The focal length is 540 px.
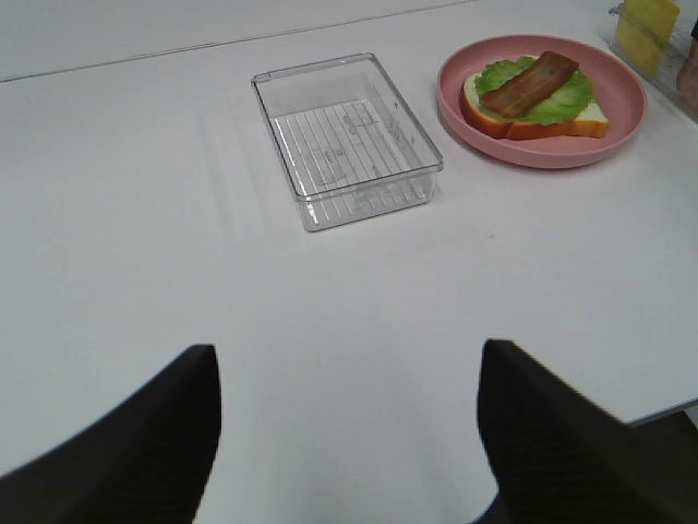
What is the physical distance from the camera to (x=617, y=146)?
50.5cm

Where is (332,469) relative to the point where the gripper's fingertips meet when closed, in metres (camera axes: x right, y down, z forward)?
(-0.009, 0.115, 0.223)

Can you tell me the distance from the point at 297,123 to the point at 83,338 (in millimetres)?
298

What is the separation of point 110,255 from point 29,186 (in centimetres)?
13.5

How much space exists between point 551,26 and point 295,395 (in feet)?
1.92

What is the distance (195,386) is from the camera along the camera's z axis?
101 mm

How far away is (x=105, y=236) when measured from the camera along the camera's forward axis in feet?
1.57

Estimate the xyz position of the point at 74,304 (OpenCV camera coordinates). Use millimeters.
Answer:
(-216, 53, 432)

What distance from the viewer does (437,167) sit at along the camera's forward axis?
0.46 meters

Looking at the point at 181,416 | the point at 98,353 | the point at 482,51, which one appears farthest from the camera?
the point at 482,51

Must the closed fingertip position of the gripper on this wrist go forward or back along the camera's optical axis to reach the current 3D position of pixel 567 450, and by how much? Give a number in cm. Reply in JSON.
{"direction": "back", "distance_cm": 4.1}

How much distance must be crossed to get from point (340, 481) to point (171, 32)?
0.60 metres

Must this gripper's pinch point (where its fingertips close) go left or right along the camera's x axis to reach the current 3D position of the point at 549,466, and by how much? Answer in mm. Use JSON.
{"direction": "right", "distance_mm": 32}

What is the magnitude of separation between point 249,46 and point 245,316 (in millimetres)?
403

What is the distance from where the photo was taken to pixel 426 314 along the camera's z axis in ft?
1.37

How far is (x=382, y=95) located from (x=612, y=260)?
0.27m

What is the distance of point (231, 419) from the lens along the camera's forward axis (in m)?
0.37

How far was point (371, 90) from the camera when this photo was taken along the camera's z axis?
0.59 metres

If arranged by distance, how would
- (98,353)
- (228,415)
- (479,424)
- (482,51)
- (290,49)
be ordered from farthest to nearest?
1. (290,49)
2. (482,51)
3. (98,353)
4. (228,415)
5. (479,424)

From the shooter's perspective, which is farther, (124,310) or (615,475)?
(124,310)

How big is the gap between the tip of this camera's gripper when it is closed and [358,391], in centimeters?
26.8

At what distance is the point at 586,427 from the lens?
8.2 cm

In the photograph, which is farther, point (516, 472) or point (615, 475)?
point (516, 472)

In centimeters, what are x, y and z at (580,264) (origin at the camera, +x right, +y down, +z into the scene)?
(19.4, 2.2, 44.9)

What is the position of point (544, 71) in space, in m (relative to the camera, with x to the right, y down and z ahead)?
(0.208, -0.174, 0.569)

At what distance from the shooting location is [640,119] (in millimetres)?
526

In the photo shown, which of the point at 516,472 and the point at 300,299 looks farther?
the point at 300,299
